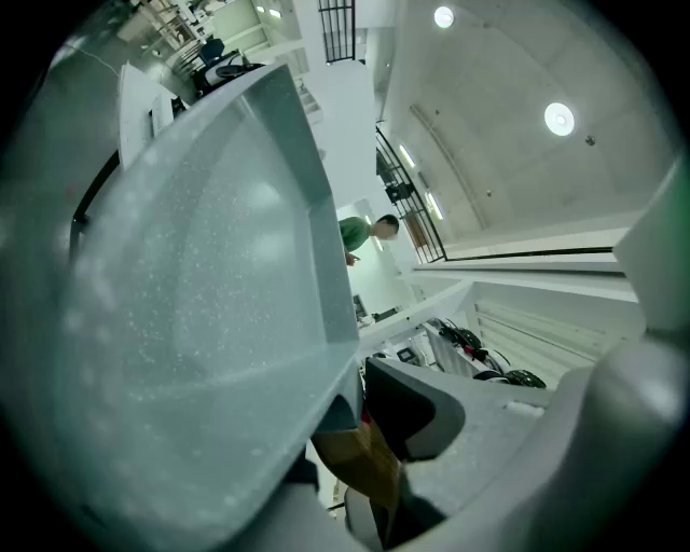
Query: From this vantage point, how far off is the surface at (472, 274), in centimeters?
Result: 182.8
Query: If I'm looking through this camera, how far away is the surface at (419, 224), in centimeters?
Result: 421.4
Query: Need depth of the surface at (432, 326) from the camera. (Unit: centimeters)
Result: 143.6
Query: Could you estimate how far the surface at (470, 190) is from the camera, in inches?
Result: 178.7
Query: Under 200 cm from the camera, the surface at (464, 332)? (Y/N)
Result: Y
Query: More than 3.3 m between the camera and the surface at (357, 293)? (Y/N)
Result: Y
